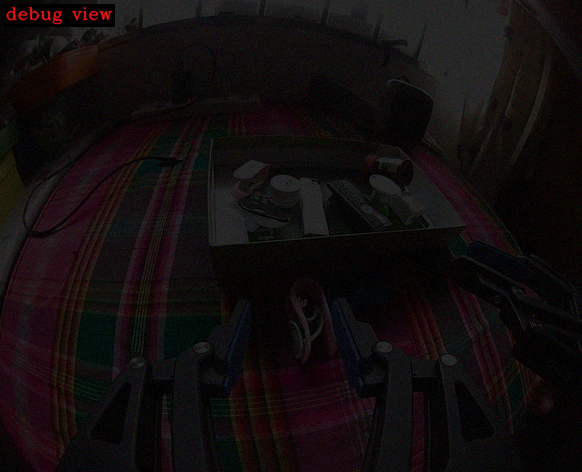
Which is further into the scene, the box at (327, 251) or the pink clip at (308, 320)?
the box

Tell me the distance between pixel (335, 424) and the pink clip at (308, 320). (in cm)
about 6.6 centimeters

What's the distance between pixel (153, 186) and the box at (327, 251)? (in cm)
about 18.5 centimeters

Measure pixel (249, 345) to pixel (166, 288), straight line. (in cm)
about 6.7 centimeters

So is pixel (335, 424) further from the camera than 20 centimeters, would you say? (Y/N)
N

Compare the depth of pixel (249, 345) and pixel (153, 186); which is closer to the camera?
pixel (249, 345)

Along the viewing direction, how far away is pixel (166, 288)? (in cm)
about 13.2 centimeters

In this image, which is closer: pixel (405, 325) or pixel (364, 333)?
pixel (364, 333)

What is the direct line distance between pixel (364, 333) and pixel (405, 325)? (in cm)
about 8.0 centimeters

